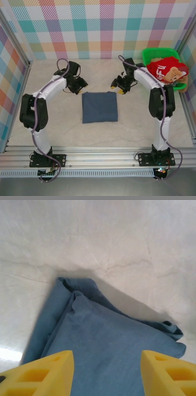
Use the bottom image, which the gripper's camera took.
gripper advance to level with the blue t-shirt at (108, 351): 4in.
